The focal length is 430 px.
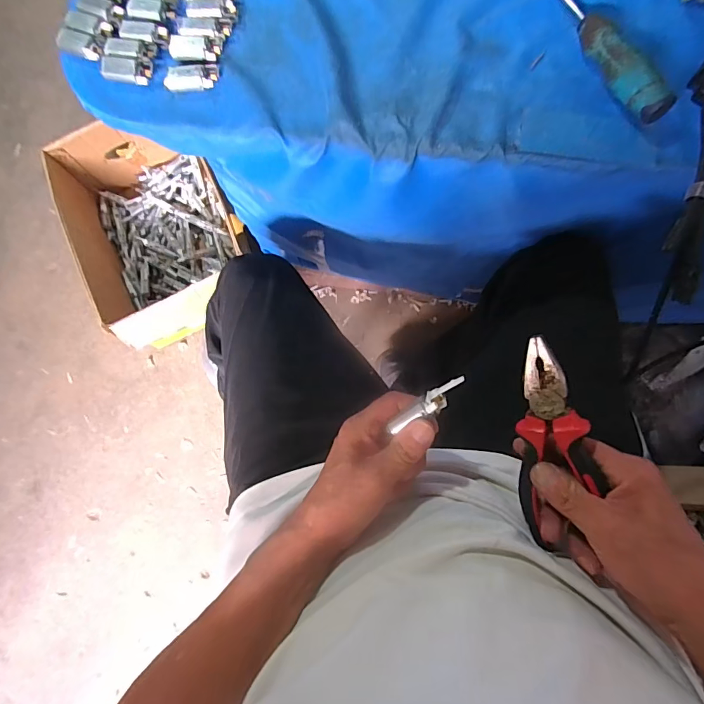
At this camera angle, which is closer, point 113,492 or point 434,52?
point 434,52

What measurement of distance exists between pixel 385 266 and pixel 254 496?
1.354 ft

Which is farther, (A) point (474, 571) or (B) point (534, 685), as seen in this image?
(A) point (474, 571)

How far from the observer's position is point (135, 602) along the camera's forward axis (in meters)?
0.917

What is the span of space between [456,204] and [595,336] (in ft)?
0.764

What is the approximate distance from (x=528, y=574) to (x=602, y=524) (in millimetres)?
61

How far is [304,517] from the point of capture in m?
0.307

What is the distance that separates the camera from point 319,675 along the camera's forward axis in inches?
9.60

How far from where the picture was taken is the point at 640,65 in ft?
1.125

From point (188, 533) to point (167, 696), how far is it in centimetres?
69.2

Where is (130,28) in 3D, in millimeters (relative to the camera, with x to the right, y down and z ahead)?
(-203, -298, 398)

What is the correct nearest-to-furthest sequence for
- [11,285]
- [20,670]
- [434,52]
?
[434,52]
[20,670]
[11,285]

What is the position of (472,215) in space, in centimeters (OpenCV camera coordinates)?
(13.7, -15.6, 49.2)

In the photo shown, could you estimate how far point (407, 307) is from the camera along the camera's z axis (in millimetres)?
1000

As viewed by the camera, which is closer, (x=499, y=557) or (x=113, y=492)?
(x=499, y=557)

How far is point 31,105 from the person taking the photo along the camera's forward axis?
1.164m

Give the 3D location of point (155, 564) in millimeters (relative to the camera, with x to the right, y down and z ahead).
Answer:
(-424, 457, 930)

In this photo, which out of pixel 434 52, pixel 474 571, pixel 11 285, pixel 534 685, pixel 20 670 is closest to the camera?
pixel 534 685

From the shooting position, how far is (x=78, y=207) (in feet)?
2.986

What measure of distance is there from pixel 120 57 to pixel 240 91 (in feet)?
0.367

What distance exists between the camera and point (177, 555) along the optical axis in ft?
3.016

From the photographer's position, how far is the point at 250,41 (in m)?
0.400

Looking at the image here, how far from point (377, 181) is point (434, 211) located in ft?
0.357
